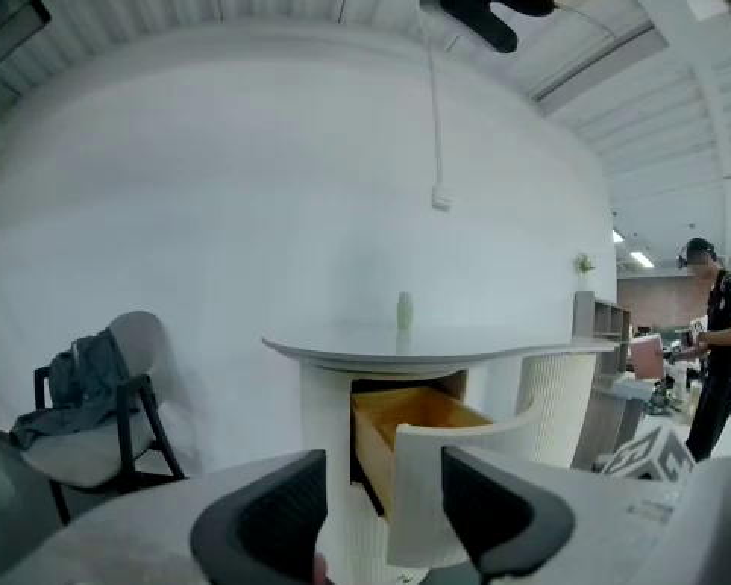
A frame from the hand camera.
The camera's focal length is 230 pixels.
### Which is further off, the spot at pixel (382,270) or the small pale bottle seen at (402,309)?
the spot at pixel (382,270)

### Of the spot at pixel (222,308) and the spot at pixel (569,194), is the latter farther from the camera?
yes

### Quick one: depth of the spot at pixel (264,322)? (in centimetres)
79.1 centimetres

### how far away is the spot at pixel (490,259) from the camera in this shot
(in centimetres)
104.4 centimetres

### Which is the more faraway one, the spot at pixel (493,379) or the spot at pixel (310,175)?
the spot at pixel (493,379)

